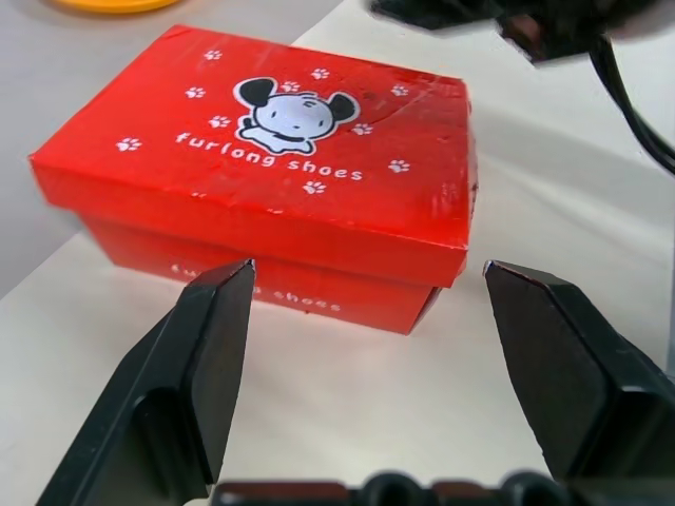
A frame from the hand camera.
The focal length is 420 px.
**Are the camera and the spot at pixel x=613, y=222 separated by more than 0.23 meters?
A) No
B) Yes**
B

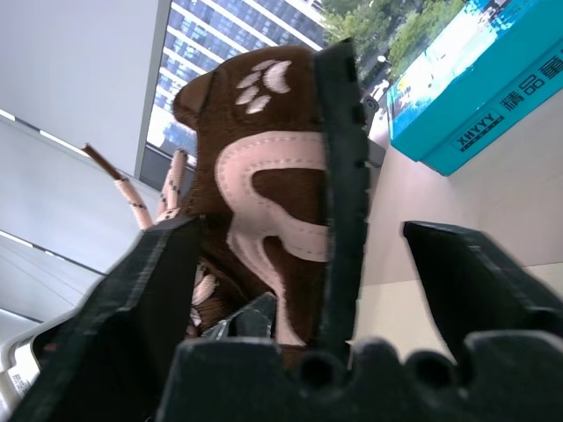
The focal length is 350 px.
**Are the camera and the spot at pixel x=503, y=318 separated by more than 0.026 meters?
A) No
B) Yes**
B

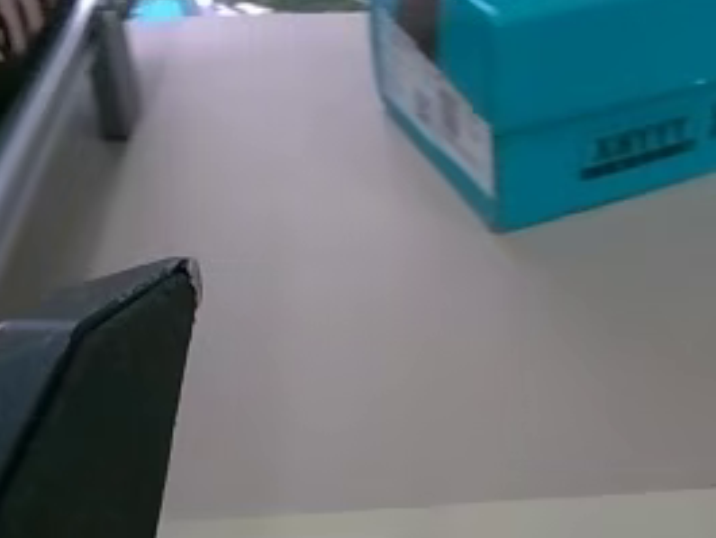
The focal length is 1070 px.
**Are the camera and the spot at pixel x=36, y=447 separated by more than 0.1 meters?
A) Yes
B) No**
B

